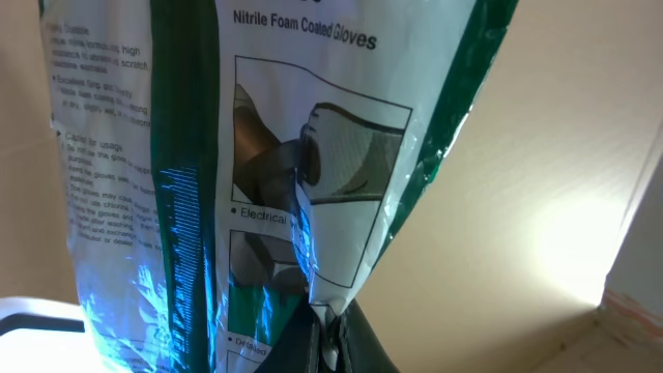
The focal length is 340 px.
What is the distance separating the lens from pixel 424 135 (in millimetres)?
70

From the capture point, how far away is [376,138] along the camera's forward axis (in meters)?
0.069

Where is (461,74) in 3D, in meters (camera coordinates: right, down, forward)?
(0.027, -0.022, 0.067)

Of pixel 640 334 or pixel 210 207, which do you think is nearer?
pixel 210 207

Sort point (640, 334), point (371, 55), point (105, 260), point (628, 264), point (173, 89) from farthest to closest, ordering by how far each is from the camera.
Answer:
point (640, 334), point (628, 264), point (105, 260), point (173, 89), point (371, 55)

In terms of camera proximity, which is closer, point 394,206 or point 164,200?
point 394,206

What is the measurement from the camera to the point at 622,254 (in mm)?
617

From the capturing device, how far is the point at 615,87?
0.407 meters

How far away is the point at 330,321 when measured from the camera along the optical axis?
0.077 m

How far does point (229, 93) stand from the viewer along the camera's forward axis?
8.5 cm

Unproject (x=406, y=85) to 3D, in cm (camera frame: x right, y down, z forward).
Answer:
(1.5, -2.0, 6.6)

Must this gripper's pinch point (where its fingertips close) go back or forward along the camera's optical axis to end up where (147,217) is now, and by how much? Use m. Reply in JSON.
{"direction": "forward", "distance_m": 0.019}

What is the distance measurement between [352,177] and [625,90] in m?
0.516

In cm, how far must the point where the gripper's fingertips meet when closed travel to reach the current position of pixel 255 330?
2.8

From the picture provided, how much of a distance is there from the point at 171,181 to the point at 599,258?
2.433ft

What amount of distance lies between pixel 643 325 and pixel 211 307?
34.62 inches

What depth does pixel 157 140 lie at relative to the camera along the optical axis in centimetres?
9.9

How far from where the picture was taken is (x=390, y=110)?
0.220ft

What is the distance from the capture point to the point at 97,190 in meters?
0.114

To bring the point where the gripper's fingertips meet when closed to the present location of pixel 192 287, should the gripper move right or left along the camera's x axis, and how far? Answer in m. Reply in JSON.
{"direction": "left", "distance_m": 0.045}

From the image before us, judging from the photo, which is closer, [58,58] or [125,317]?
[58,58]

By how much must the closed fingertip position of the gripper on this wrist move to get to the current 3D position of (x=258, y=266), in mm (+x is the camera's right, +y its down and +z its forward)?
(-21, -11, 5)

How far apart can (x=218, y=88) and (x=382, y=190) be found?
0.163ft

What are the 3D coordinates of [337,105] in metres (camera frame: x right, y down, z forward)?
(0.002, -0.017, 0.069)

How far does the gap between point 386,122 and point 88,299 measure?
5.19 inches

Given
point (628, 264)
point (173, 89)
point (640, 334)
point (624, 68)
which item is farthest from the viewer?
point (640, 334)
